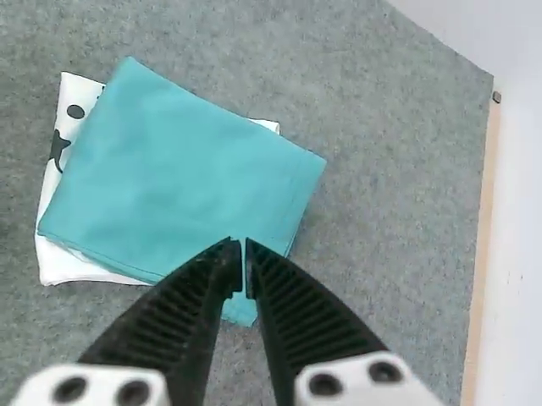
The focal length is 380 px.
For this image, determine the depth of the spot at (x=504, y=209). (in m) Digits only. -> 0.465
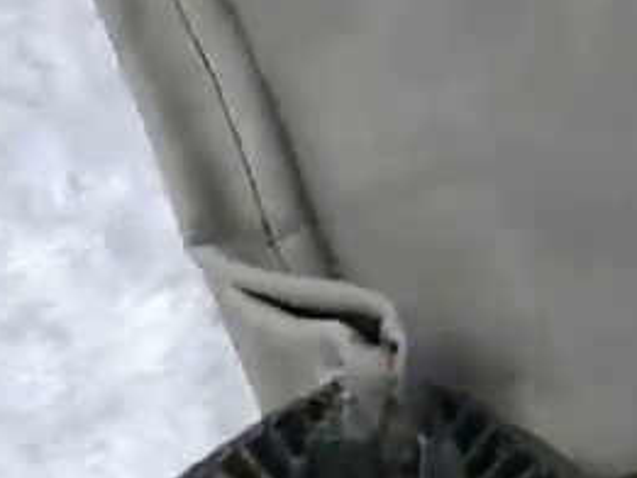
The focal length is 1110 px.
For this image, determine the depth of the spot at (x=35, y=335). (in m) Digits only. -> 0.188
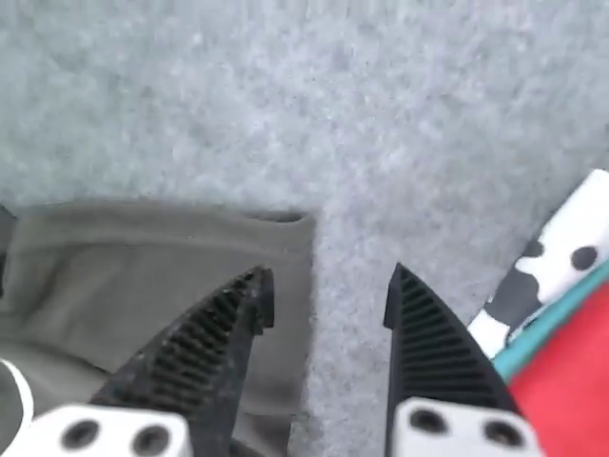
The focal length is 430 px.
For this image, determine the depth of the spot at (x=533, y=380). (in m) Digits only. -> 0.146
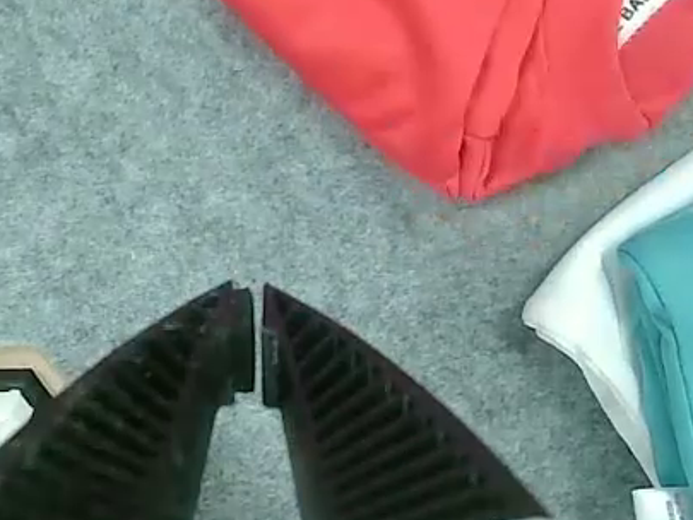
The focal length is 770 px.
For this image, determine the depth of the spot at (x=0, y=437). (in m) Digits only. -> 0.234
